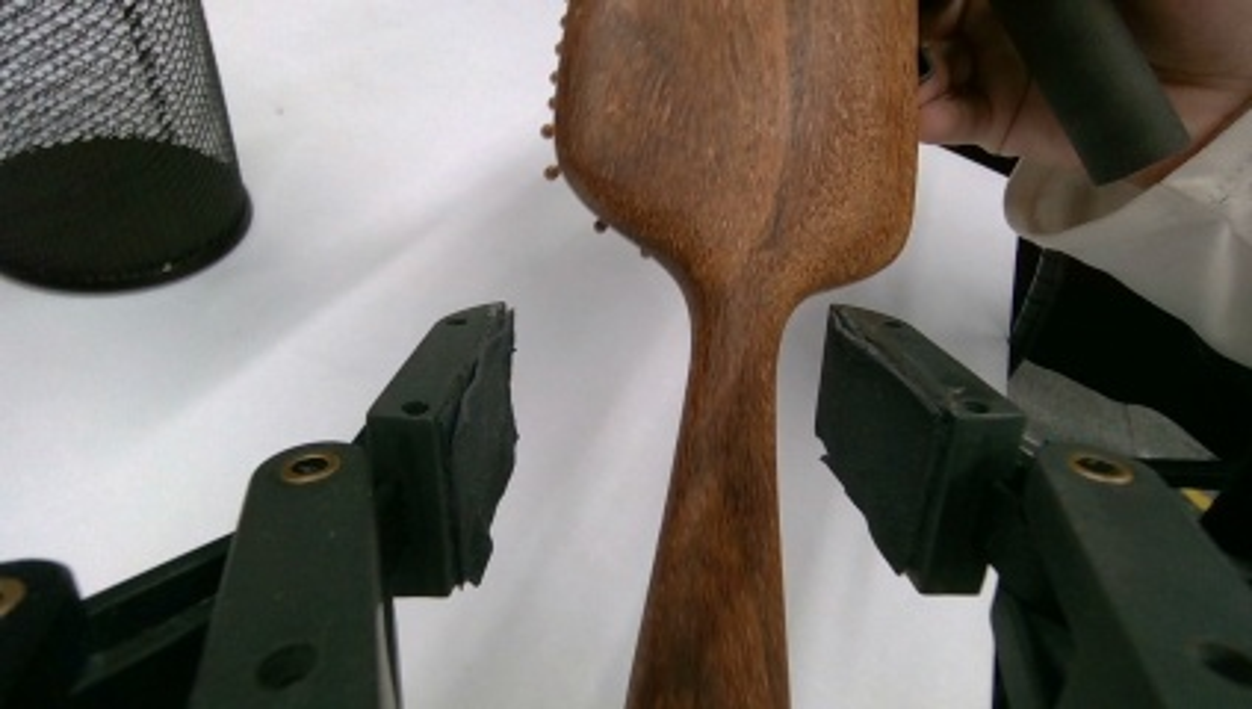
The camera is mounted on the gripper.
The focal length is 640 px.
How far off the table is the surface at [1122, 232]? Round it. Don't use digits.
Eight centimetres.
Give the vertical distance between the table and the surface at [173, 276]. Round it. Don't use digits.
Zero centimetres.
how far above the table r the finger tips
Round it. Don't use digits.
Ten centimetres.
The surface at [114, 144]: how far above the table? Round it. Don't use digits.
Five centimetres.
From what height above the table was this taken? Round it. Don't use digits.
Eighteen centimetres.
